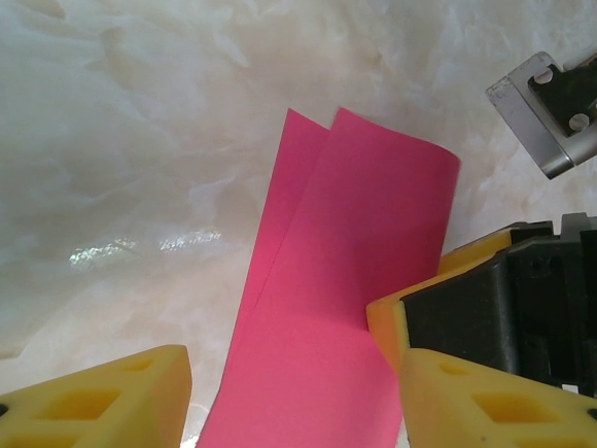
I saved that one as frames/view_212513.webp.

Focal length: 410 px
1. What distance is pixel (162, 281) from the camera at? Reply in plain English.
I'd say 149 mm.
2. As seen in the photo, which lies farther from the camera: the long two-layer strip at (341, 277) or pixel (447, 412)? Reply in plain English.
The long two-layer strip at (341, 277) sits farther back.
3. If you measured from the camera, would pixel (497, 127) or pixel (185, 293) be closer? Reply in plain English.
Pixel (185, 293) sits closer.
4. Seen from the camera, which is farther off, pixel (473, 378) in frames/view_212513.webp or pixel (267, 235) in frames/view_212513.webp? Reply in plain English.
Pixel (267, 235) in frames/view_212513.webp, by depth.
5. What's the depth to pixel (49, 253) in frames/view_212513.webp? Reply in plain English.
It's 129 mm away.
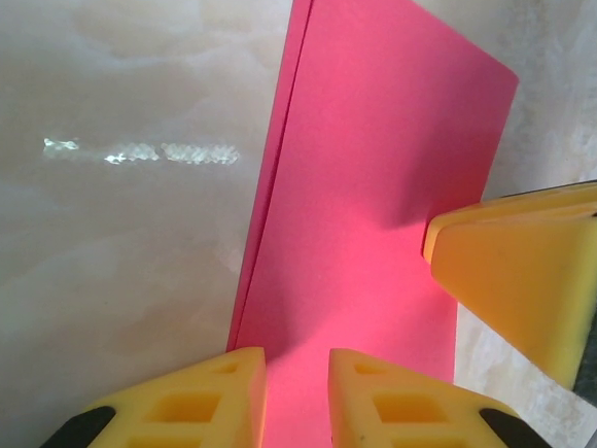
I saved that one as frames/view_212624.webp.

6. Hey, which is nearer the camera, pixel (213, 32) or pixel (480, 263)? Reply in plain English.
Pixel (213, 32).
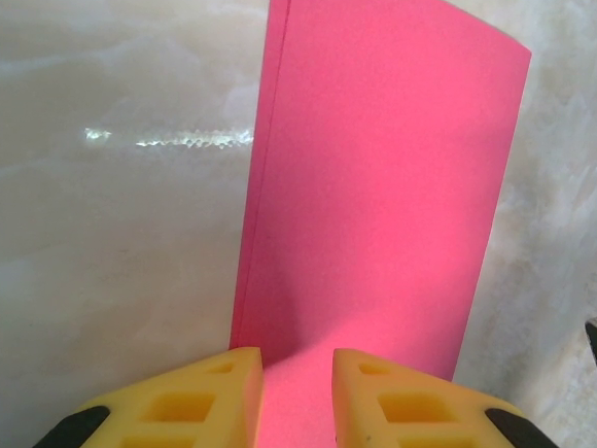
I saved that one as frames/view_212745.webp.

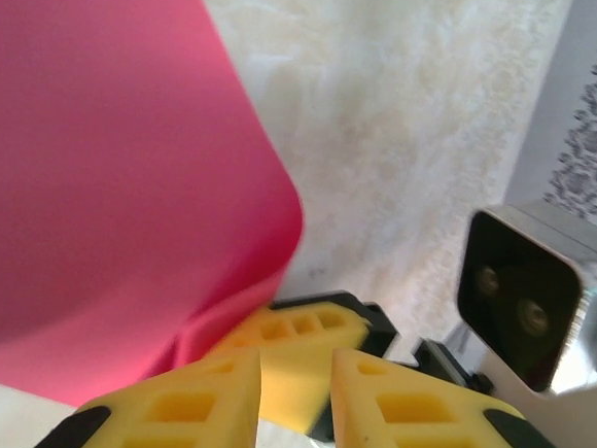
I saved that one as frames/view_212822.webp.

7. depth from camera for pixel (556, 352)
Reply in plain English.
96 mm.
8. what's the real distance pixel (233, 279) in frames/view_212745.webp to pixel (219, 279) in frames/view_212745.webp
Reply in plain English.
3 mm
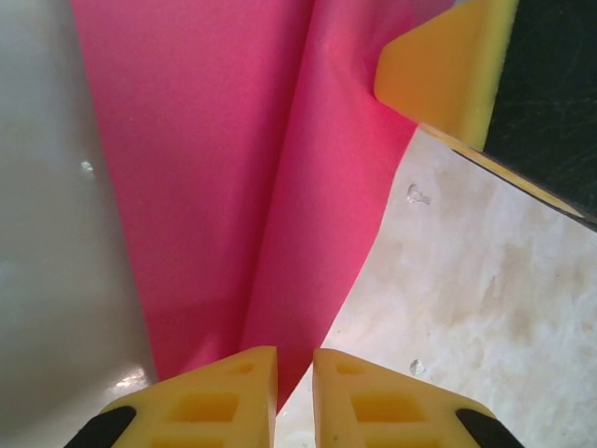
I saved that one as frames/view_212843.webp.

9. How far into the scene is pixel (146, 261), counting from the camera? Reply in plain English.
I'd say 96 mm.
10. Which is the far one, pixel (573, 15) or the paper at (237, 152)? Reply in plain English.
My answer is the paper at (237, 152).
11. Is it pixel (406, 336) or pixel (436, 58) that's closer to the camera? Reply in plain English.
Looks like pixel (436, 58).
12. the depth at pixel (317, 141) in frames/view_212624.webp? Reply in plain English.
92 mm or so.
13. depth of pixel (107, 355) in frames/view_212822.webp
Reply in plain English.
About 117 mm.
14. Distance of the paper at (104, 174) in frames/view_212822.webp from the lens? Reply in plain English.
It's 97 mm away.
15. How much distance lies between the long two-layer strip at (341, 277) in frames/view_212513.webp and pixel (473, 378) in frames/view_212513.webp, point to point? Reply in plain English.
Estimated: 123 mm.
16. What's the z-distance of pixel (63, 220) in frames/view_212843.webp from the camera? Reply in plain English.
Somewhere near 87 mm.
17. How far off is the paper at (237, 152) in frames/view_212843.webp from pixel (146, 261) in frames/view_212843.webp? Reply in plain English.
Close to 35 mm.
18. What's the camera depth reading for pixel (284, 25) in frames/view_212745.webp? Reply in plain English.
79 mm or so.
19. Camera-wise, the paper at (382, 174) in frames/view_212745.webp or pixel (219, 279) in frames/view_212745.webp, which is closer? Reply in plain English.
Closer: pixel (219, 279) in frames/view_212745.webp
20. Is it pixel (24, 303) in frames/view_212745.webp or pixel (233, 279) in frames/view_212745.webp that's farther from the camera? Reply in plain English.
pixel (233, 279) in frames/view_212745.webp
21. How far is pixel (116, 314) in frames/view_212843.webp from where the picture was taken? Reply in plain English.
96 mm.
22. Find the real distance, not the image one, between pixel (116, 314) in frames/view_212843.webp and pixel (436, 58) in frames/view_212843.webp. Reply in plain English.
Looks like 92 mm.
